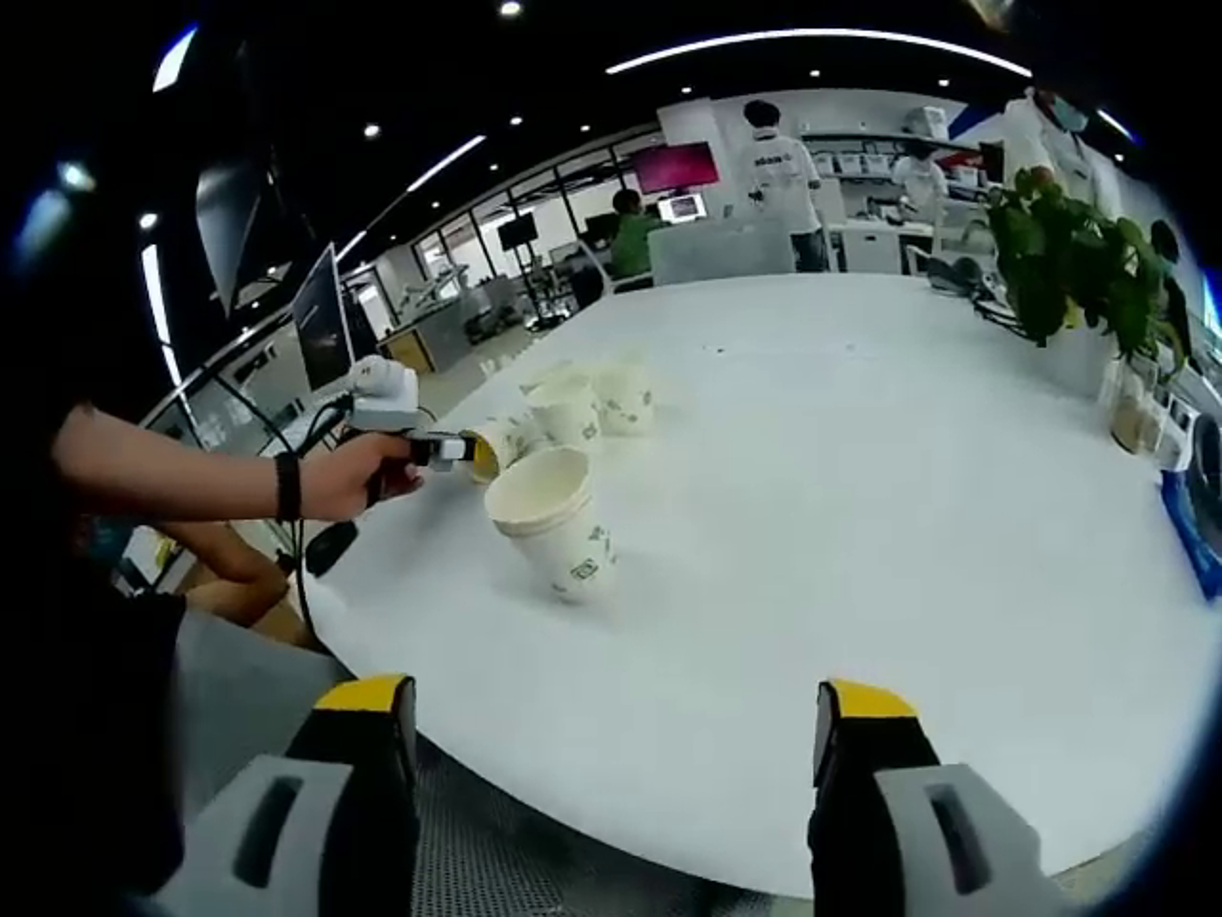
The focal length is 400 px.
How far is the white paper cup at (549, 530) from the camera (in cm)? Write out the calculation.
Physical size ≈ 10.7 cm
Edge pixels: (529, 456), (569, 601)
Apparent size = sqrt((569 - 529)^2 + (601 - 456)^2) = 150 px
Distance = focal length * physical size / apparent size = 400 * 10.7 / 150 = 28.5 cm
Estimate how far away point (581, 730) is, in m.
0.21
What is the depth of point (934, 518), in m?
0.24
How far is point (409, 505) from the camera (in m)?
0.49
